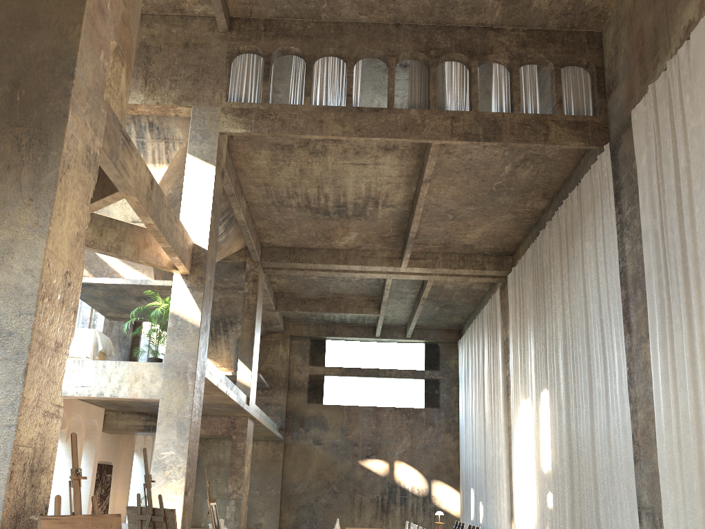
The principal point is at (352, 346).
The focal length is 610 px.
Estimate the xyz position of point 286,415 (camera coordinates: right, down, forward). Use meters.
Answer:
(-3.02, 3.15, 27.78)

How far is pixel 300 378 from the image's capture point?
92.5 ft

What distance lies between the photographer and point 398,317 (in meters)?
26.9

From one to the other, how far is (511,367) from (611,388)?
7185 millimetres

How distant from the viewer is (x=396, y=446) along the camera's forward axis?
27.5 metres

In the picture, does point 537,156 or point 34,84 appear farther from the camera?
point 537,156

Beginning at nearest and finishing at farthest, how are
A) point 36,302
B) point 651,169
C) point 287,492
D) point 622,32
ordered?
point 36,302 < point 651,169 < point 622,32 < point 287,492

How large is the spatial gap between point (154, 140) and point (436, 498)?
19623 millimetres

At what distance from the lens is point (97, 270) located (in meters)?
14.2

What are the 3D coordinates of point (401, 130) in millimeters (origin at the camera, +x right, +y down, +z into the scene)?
(1008, -4416, 12386)

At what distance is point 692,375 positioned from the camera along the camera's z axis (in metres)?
8.75

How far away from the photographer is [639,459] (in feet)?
34.8

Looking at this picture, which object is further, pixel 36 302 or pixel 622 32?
pixel 622 32

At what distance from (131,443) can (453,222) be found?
12.6m

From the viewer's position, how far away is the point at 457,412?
27901mm

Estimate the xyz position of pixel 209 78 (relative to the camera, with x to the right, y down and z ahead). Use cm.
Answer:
(-298, -558, 1262)

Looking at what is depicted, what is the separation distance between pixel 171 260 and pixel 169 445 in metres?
3.34

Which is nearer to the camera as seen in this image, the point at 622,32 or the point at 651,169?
the point at 651,169

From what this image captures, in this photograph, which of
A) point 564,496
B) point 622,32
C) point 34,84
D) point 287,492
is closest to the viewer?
point 34,84

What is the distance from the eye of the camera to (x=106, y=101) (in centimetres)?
744

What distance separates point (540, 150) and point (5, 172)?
38.6 feet

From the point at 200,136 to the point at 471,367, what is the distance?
15534mm

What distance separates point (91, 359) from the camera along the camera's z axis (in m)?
12.3
